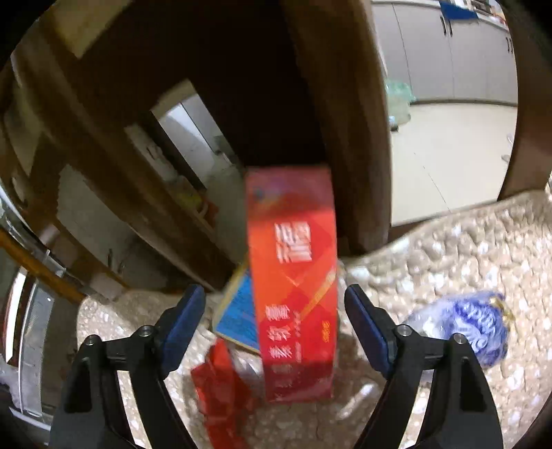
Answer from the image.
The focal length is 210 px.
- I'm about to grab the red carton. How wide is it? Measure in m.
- I'd estimate 0.039 m.
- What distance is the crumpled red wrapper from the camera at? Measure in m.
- About 0.117 m from the camera.
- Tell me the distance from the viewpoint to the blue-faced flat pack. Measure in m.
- The blue-faced flat pack sits about 0.125 m away.
